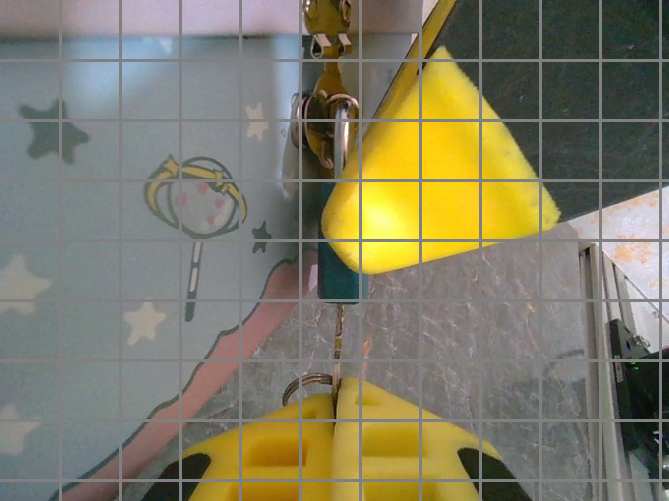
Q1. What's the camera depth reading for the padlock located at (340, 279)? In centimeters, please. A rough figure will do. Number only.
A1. 10

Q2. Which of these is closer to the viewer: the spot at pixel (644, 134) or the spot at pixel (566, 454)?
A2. spot at pixel (644, 134)

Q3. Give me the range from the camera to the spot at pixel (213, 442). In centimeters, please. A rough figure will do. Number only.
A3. 7

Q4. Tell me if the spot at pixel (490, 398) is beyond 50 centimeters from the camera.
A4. No.

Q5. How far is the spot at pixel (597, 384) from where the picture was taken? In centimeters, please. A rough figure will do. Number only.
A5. 38

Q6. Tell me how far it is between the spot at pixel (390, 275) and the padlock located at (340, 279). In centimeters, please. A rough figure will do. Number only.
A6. 19

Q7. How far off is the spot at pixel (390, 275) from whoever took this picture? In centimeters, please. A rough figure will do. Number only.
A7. 28

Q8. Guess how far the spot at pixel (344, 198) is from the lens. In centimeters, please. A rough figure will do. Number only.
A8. 8

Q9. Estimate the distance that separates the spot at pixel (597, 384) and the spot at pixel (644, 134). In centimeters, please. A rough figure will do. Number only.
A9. 40

